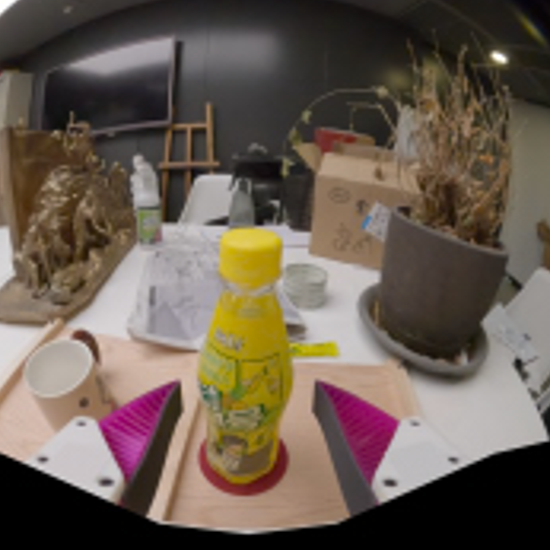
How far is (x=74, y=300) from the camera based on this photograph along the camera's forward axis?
39.8 centimetres

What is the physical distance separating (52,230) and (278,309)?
512mm

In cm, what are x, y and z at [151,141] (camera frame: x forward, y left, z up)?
(208.0, 106.6, 119.8)

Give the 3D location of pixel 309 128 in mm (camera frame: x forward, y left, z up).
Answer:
(2142, -324, 1251)

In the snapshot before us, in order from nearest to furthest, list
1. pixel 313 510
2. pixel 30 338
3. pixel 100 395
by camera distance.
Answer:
pixel 313 510
pixel 100 395
pixel 30 338

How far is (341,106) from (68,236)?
2343 millimetres

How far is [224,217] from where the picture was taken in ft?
5.62

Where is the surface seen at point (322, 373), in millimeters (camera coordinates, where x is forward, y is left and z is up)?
(362, -67, -134)

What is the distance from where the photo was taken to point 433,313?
34.7 cm

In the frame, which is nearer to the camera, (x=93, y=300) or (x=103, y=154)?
(x=93, y=300)

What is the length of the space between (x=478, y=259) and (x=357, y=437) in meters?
0.31

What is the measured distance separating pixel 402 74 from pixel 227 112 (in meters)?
1.74

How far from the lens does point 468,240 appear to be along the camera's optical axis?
341mm

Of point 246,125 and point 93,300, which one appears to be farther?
point 246,125

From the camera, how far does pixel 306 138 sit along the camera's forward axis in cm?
217.2

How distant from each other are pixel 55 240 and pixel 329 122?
2304mm

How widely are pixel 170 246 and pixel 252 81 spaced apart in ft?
6.59

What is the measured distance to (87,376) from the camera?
0.648 feet

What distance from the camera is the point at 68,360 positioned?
23.1 centimetres

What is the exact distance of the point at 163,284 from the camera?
1.700ft

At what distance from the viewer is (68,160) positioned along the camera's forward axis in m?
0.57

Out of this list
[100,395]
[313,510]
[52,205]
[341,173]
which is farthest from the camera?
[341,173]

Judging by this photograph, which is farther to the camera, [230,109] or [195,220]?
[230,109]
